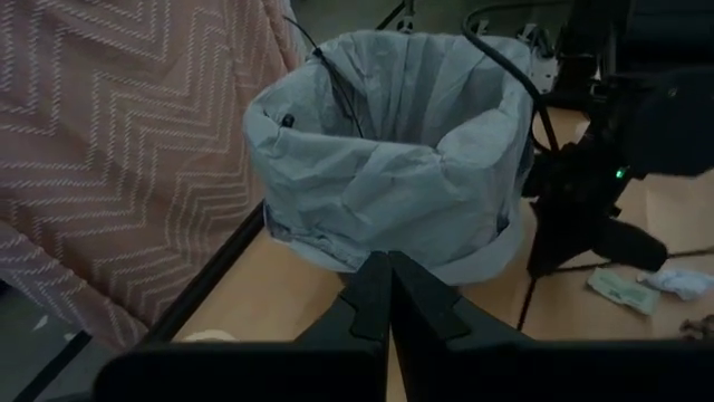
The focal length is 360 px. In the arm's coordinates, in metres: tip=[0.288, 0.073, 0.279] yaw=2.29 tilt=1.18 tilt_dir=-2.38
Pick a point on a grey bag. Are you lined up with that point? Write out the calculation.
Grey bag: at (379, 168)
Where the gripper would land if it went straight down: below the image
Offset right in the image ≈ -0.003 m
Offset up in the image ≈ 0.104 m
Image right, in the arm's axes = (cos(yaw), sin(yaw)) = (cos(2.29), sin(2.29)) = (-0.659, 0.752)
Image up, in the arm's axes = (-sin(yaw), cos(yaw)) = (-0.752, -0.659)
Move = offset right × image right + offset up × image up = -0.003 × (-0.659, 0.752) + 0.104 × (-0.752, -0.659) = (-0.076, -0.071) m
Goal = tip + move = (0.288, 0.073) + (-0.076, -0.071) = (0.212, 0.002) m
Length of the move = √((-0.076)² + (-0.071)²) = 0.104 m
Lined up (within 0.02 m)? 0.104 ≥ 0.02, so no
